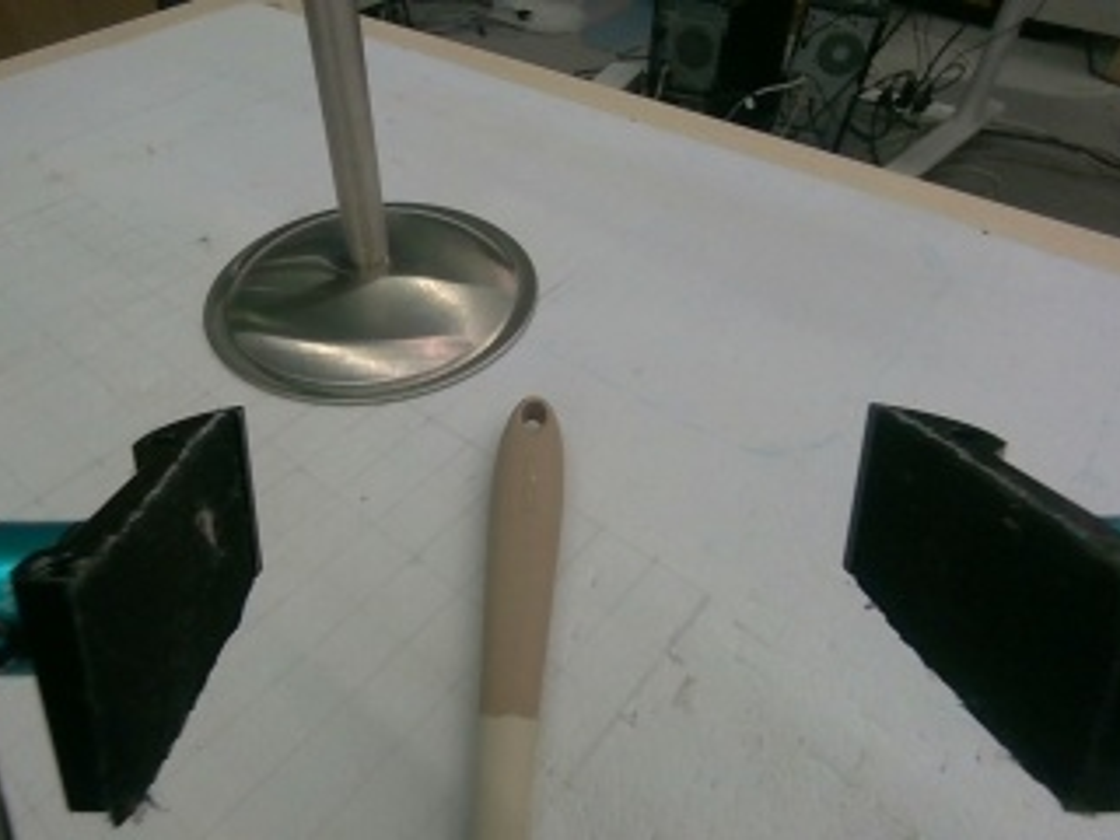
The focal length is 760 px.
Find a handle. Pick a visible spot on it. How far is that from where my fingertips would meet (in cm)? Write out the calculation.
Where the fingertips would meet: pixel (532, 463), depth ≈ 11.2 cm
Handle: pixel (516, 579), depth ≈ 22.0 cm
Ahead = object depth - fingertip depth = 22.0 - 11.2 = 10.8 cm
Right of the fingertips ≈ 0.4 cm
Down from the fingertips ≈ 4.0 cm
Distance = sqrt(ahead^2 + right^2 + down^2) = sqrt(10.8^2 + 0.4^2 + 4.0^2) = 11.5 cm
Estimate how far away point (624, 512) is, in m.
0.252
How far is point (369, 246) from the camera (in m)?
0.324
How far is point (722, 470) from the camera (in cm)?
26.3
